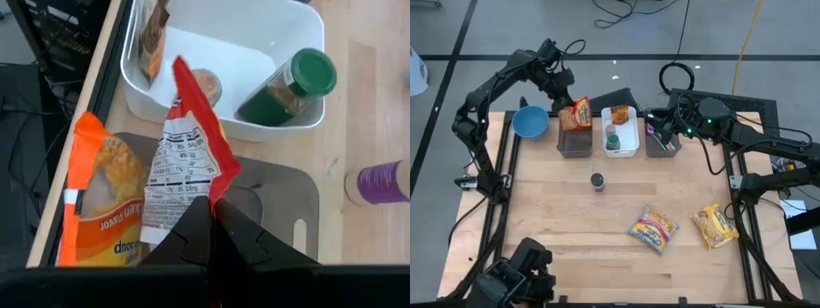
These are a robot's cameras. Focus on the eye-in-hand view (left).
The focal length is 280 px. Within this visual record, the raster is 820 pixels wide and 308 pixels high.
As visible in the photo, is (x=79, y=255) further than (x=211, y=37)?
No

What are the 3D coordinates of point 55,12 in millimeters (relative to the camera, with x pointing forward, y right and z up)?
(655, -372, 352)

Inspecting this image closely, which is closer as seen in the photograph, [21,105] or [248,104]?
[248,104]

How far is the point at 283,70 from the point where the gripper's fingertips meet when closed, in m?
0.181

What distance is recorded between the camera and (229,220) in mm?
83

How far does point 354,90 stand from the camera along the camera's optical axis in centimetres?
40.7

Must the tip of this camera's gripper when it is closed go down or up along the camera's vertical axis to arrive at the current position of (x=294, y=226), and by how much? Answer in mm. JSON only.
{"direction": "down", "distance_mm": 60}

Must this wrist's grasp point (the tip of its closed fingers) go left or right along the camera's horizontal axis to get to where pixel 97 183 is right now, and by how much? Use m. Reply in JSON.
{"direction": "left", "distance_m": 0.065}

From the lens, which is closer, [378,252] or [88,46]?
[378,252]

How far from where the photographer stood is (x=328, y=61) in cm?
25.0

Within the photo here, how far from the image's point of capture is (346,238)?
1.138 feet

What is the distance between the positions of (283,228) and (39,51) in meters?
0.905

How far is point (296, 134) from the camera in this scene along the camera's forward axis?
1.183 ft

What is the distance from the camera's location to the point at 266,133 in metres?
0.289

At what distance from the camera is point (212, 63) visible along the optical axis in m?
0.342

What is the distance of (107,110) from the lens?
0.280 m

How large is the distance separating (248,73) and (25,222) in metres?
0.518

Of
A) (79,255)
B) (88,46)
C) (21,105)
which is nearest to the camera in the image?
(79,255)

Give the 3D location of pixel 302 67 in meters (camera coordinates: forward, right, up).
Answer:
(0.240, 0.081, 0.072)

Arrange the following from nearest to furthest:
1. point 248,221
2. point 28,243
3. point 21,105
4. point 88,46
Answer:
point 248,221, point 28,243, point 21,105, point 88,46

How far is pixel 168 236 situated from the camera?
0.071 metres

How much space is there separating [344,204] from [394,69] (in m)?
0.238

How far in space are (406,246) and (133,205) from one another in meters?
0.365

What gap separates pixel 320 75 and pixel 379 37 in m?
0.286

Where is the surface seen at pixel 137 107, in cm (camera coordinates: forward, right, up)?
(27.1, -6.8, 4.6)

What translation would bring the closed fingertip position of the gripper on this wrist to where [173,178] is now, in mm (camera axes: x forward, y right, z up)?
(7, -14, 10)
